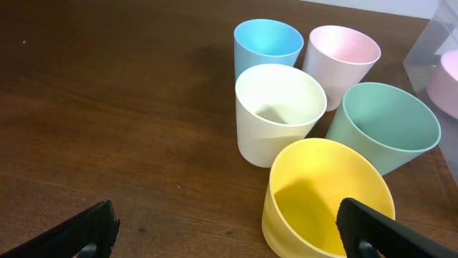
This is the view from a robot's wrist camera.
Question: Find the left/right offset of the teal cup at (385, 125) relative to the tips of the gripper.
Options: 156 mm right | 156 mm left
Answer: 156 mm right

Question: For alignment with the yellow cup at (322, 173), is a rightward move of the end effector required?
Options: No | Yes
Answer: Yes

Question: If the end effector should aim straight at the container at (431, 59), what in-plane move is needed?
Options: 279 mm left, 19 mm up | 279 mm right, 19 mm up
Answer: 279 mm right, 19 mm up

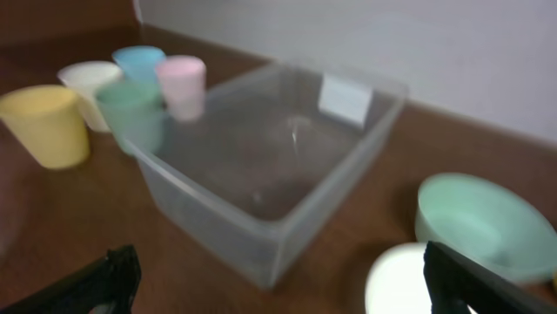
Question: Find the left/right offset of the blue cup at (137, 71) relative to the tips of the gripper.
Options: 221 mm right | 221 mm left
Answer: 221 mm left

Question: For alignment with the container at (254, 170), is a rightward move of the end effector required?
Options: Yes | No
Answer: No

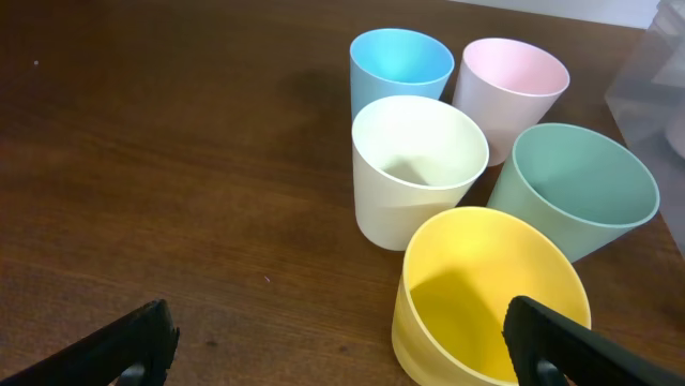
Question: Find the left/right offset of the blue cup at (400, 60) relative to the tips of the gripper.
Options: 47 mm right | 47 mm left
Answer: 47 mm right

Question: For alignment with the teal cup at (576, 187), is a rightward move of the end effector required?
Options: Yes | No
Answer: Yes

